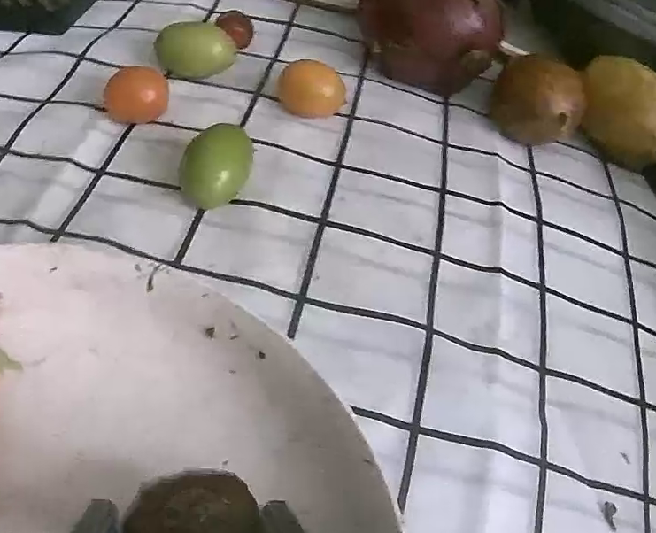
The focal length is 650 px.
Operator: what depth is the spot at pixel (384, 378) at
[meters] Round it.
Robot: 0.22 meters
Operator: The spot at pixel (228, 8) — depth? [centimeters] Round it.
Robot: 37 centimeters
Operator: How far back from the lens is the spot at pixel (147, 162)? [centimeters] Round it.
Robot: 27 centimeters
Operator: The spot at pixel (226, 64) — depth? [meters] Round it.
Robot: 0.31 meters
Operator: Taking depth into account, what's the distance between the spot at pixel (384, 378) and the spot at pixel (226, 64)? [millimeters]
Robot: 178 millimeters
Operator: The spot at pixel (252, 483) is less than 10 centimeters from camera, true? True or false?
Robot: false
